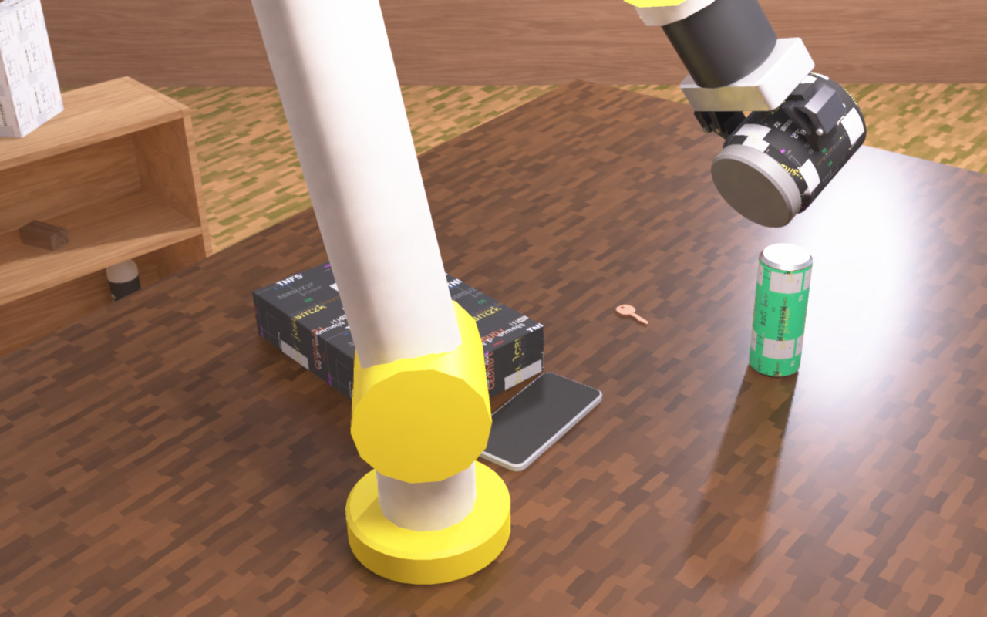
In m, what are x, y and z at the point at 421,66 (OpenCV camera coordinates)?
(-0.288, -0.967, 4.746)

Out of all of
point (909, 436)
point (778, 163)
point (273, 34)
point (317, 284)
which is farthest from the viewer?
point (317, 284)

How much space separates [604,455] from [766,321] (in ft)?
0.744

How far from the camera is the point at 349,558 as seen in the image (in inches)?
40.05

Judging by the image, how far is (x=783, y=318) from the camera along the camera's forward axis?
1.199m

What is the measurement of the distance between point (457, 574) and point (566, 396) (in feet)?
0.909

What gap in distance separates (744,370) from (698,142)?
628mm

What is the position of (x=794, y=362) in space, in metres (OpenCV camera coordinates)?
(0.312, 0.056, 1.230)

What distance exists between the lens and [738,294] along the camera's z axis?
1.393 metres

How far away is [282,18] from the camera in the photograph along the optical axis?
0.773m

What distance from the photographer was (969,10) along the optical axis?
450.9cm

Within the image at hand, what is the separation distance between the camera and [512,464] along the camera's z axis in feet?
3.648

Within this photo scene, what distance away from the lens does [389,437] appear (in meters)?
0.920

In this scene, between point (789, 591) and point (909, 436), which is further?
point (909, 436)

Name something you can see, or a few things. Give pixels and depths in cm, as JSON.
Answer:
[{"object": "can", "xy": [780, 310], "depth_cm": 119.4}, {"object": "jar", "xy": [783, 161], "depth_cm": 84.3}]

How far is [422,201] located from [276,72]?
141 mm

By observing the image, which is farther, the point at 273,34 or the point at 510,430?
the point at 510,430

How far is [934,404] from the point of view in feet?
3.908
